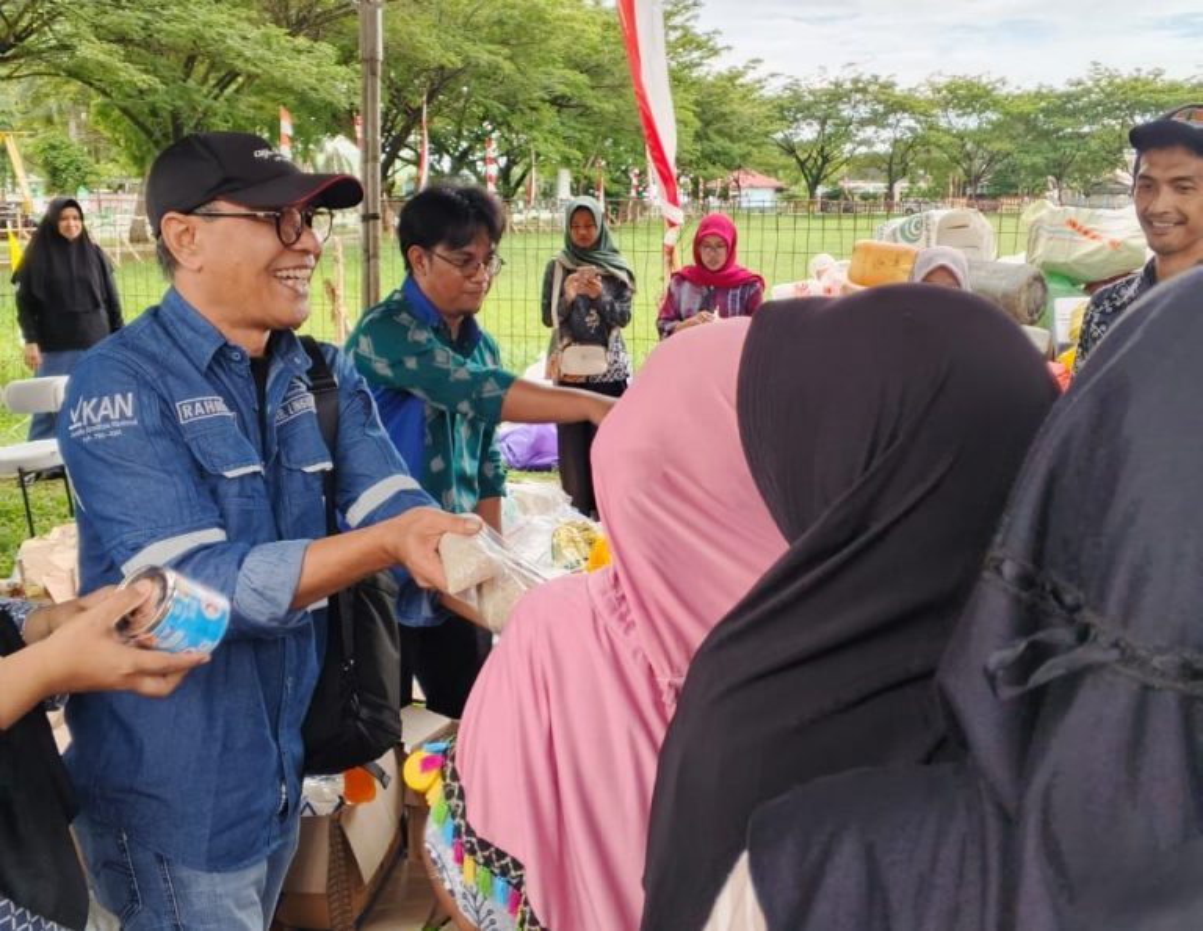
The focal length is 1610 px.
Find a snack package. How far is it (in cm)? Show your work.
Pixel: (486, 574)
Edge pixels: (444, 535), (517, 601)
Apparent size = √((517 − 444)² + (601 − 535)²) = 98 px
True size ≈ 11.0 cm
Distance from the camera = focal length × true size ÷ apparent size = 1610 × 11.0 ÷ 98 = 180.7 cm
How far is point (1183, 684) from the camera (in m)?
1.159
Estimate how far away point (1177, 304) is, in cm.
118.3
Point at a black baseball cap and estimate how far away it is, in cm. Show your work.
Pixel: (237, 177)
Edge pixels: (149, 174), (362, 187)
Apparent size = √((362 − 149)² + (187 − 174)²) = 213 px
True size ≈ 24.2 cm
Distance from the camera = focal length × true size ÷ apparent size = 1610 × 24.2 ÷ 213 = 182.9 cm
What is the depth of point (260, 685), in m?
1.805
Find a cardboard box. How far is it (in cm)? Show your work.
Pixel: (356, 844)
Edge pixels: (299, 927), (440, 715)
Apparent size = √((440 − 299)² + (927 − 715)²) = 255 px
True size ≈ 37.9 cm
Distance from the camera = focal length × true size ÷ apparent size = 1610 × 37.9 ÷ 255 = 239.3 cm
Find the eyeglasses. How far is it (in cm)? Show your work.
Pixel: (285, 221)
Edge pixels: (191, 212), (332, 226)
Apparent size = √((332 − 191)² + (226 − 212)²) = 142 px
True size ≈ 16.4 cm
Distance from the camera = focal length × true size ÷ apparent size = 1610 × 16.4 ÷ 142 = 185.9 cm
